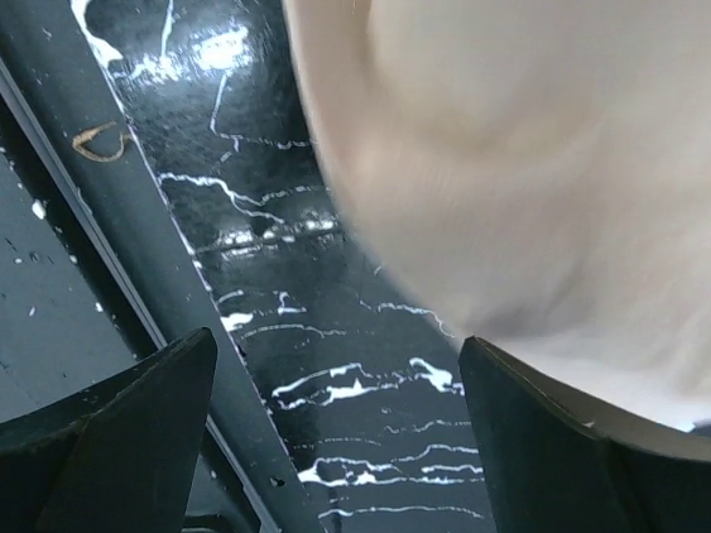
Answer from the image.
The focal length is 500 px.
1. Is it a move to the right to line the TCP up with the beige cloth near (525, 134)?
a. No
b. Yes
b
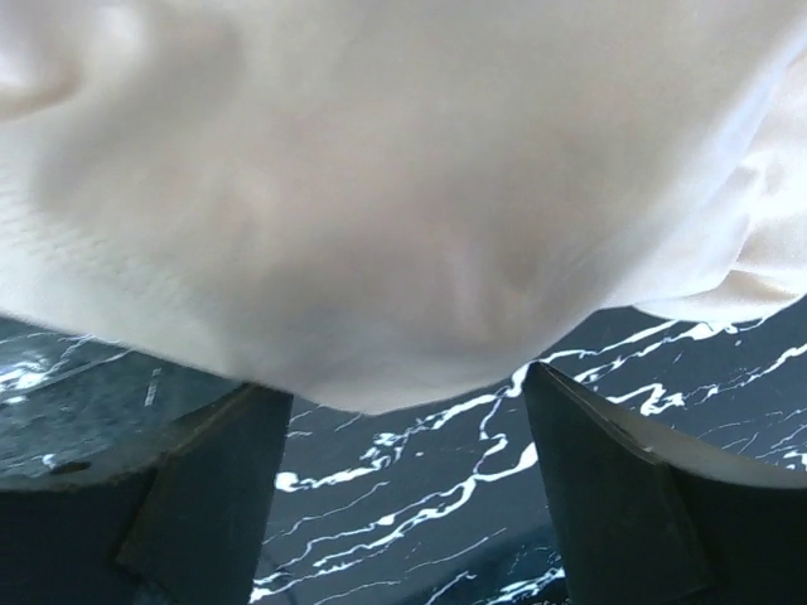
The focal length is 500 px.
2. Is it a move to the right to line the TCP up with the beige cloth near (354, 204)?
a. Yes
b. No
b
